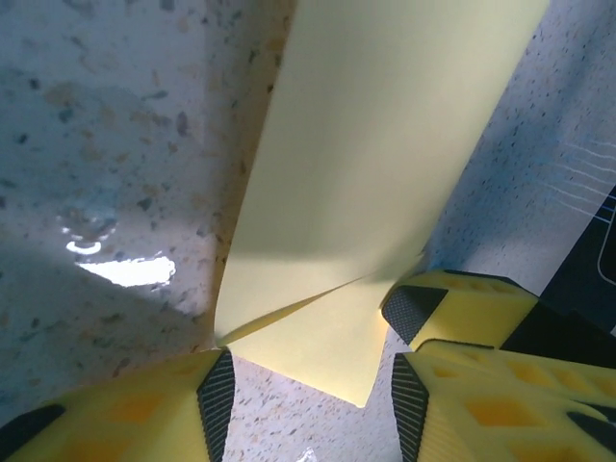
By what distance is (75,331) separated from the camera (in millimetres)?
66

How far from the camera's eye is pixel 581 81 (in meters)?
0.191

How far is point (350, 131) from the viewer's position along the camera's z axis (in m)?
0.089

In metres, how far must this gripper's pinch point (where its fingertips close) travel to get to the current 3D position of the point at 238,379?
0.030

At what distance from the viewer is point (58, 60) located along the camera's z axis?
46 mm

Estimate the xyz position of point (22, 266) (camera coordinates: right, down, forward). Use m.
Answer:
(-0.043, 0.005, 0.055)

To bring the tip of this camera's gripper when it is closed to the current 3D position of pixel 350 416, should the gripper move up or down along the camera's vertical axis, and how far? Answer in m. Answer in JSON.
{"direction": "down", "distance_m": 0.068}

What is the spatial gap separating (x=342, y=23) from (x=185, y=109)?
3.6 cm

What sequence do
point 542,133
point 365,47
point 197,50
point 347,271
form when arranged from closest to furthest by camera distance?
point 197,50 → point 365,47 → point 347,271 → point 542,133

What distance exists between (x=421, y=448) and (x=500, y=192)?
0.503 ft

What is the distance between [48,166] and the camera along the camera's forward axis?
0.168 feet

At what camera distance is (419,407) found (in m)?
0.075

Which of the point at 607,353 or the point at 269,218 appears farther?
the point at 607,353

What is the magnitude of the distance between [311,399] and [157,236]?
0.116 metres

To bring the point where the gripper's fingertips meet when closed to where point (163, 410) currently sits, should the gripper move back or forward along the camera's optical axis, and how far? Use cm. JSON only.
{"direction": "back", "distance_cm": 3.0}

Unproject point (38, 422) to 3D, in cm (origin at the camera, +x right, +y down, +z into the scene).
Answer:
(-4.4, 3.1, 6.0)

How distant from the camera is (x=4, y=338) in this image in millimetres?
59

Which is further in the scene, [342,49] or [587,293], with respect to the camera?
[587,293]

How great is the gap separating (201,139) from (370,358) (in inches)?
5.40

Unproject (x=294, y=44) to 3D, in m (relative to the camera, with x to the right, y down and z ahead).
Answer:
(-0.003, -0.034, 0.068)

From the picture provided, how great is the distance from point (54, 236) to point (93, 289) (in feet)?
0.042

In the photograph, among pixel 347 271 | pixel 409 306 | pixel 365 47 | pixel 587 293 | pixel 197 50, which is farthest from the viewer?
pixel 587 293

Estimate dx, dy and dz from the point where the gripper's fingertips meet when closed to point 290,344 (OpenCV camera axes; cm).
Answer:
(-0.7, 0.1, 2.5)

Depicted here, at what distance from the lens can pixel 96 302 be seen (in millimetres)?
67

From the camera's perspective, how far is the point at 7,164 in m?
0.048

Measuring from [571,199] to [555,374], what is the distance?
302mm

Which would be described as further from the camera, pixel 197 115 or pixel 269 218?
pixel 269 218
